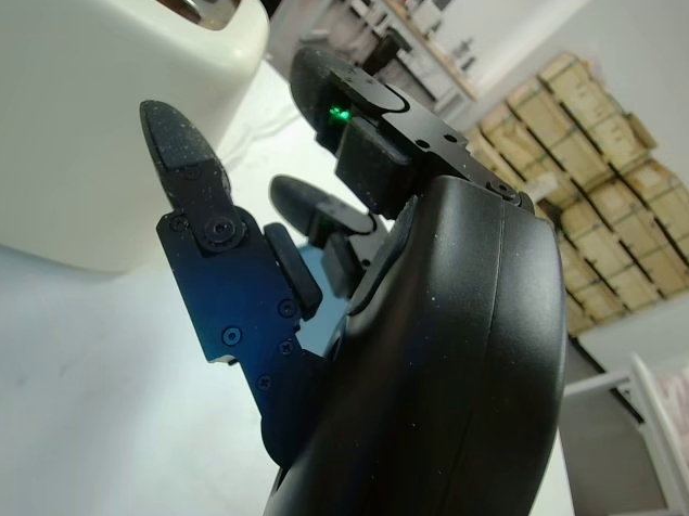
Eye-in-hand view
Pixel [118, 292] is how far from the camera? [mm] approx. 188 mm
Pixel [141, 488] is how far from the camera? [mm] approx. 153 mm
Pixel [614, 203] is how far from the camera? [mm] approx. 1966 mm
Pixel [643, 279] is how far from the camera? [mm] approx. 2107 mm
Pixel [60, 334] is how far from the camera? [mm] approx. 161 mm
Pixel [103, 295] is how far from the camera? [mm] approx. 183 mm
